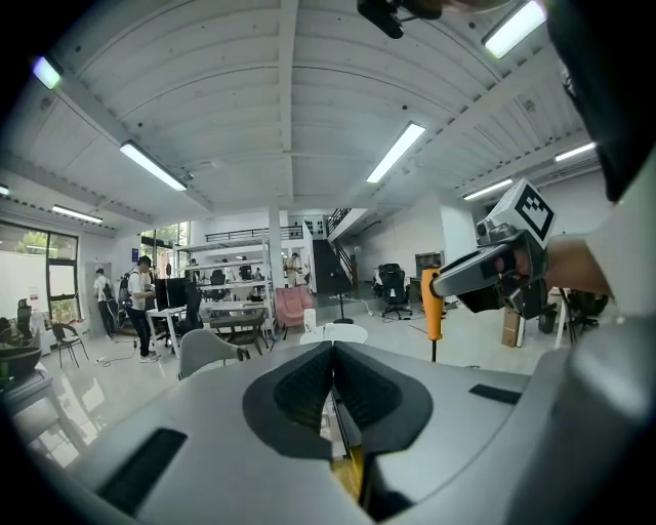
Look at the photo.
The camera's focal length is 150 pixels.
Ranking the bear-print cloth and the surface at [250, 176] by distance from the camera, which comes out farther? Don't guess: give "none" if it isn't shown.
none
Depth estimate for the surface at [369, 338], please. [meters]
2.28 m
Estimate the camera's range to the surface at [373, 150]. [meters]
2.00 m
